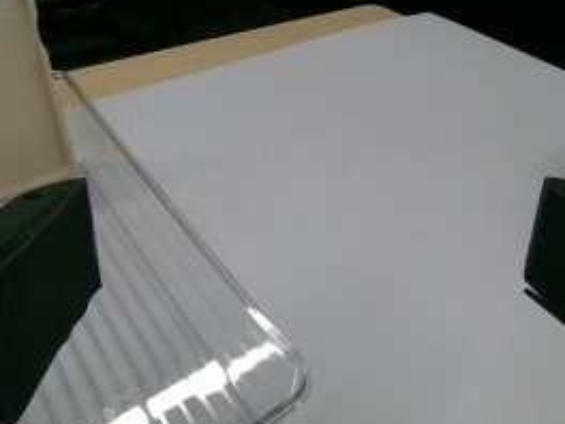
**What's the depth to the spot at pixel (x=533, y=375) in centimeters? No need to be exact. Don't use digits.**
twenty-six centimetres

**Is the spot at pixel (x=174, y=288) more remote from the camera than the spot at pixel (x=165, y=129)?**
no

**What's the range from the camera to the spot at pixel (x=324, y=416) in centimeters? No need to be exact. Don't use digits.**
twenty-three centimetres

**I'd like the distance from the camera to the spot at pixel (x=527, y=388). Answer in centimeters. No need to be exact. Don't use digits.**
twenty-five centimetres

